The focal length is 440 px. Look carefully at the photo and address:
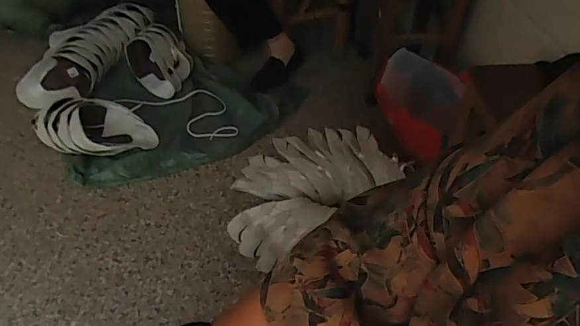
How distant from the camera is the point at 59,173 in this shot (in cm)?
118.6

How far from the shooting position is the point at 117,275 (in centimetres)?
96.0

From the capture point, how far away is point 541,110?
0.235 metres

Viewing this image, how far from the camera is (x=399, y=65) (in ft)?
3.842

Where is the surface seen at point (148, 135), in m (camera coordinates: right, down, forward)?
(-0.393, -0.076, 1.232)

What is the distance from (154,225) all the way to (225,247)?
7.29 inches

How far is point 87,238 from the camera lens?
1037 mm

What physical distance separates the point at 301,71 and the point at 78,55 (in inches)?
27.45

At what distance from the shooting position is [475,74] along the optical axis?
83.6cm

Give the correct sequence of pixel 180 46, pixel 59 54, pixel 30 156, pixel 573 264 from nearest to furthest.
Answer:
1. pixel 573 264
2. pixel 30 156
3. pixel 59 54
4. pixel 180 46

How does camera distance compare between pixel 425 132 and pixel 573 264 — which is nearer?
pixel 573 264

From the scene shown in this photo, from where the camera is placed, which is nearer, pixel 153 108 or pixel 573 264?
pixel 573 264

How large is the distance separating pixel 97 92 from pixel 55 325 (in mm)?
825

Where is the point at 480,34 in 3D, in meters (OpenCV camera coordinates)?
(0.472, -0.318, 1.100)

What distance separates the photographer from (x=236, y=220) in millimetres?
954

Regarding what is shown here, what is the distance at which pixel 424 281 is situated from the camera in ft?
0.939

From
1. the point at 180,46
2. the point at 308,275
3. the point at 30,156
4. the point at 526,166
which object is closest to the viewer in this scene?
the point at 526,166

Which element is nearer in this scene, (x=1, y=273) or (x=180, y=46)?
(x=1, y=273)

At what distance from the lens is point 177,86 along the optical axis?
1.416 meters

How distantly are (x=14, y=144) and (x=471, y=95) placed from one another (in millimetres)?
1202

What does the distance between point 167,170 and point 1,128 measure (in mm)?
561

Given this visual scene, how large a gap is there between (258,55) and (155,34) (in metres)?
0.341

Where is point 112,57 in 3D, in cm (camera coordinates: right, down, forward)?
(-59.6, -35.2, 148.6)
